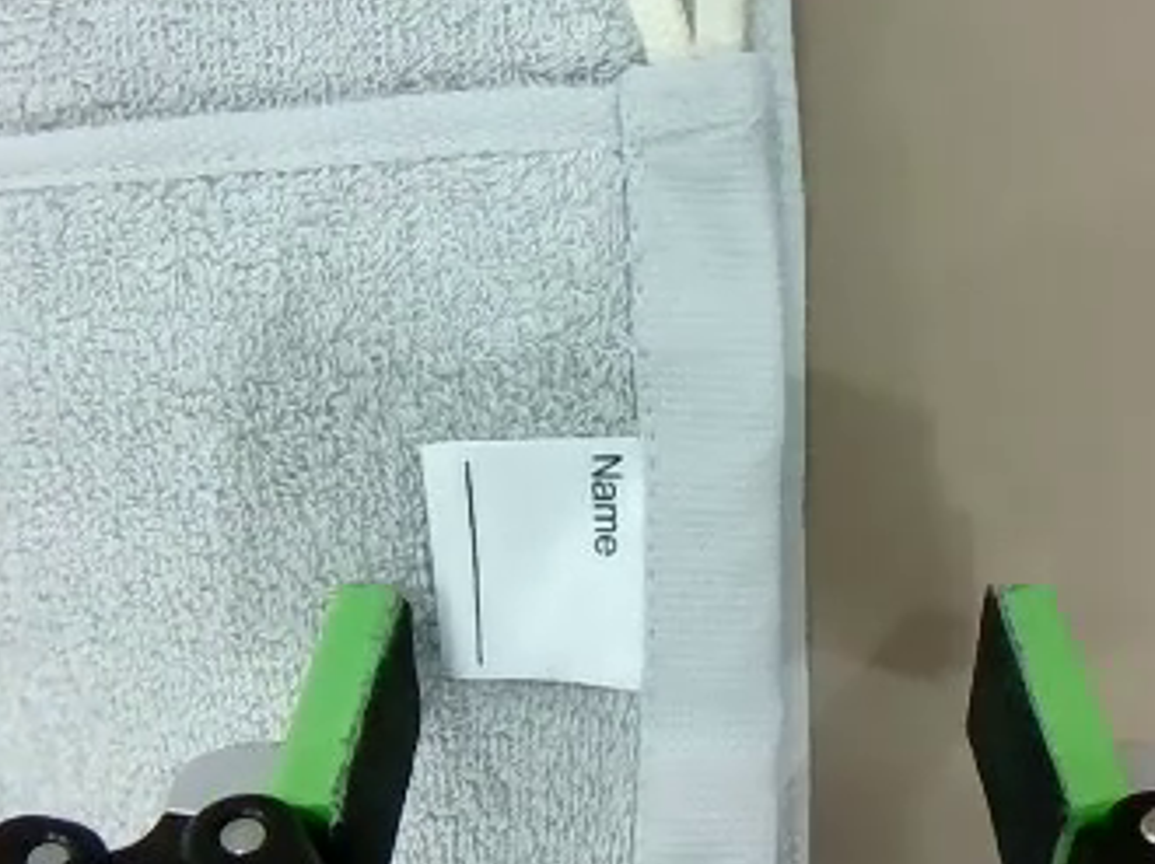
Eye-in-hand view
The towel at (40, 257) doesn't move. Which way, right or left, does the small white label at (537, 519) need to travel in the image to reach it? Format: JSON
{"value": "left"}
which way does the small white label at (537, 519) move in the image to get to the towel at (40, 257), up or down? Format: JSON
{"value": "up"}
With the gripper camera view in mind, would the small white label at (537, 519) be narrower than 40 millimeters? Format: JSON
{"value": true}
